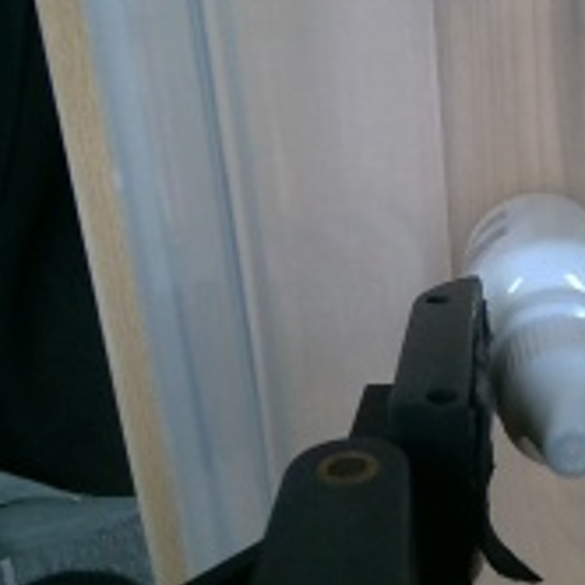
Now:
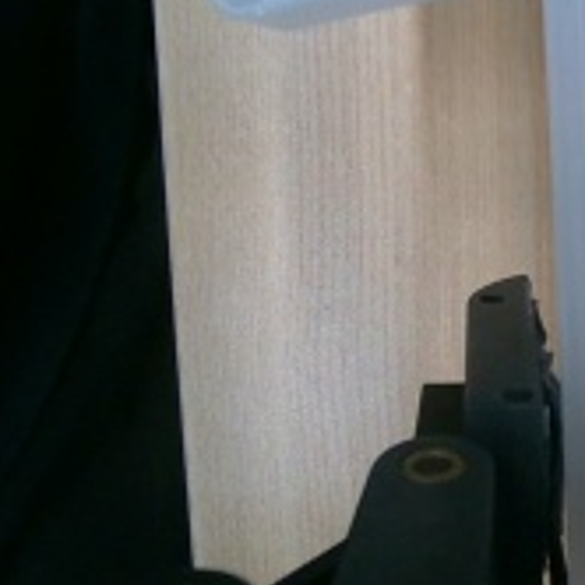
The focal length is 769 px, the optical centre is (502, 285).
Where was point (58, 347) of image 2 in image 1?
out of view
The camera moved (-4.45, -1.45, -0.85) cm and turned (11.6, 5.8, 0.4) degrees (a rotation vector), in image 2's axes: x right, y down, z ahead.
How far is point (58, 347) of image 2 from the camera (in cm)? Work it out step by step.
Match in image 1: out of view, so can't triangulate
Depth by eye ≈ 22.0 cm
